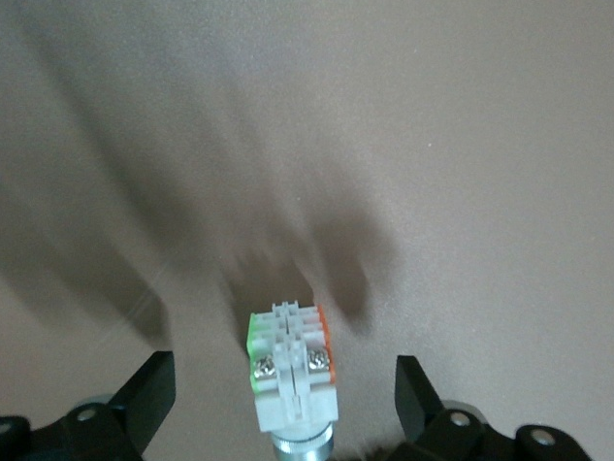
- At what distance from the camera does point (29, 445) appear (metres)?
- I'd say 0.099 metres.
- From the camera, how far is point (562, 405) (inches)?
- I'd say 7.4 inches.
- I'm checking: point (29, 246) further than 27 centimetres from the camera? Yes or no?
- no
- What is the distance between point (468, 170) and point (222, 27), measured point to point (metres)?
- approx 0.107 metres
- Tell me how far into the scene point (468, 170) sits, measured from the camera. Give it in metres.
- Maybe 0.152 metres.
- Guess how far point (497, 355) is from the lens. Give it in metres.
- It's about 0.177 metres away.
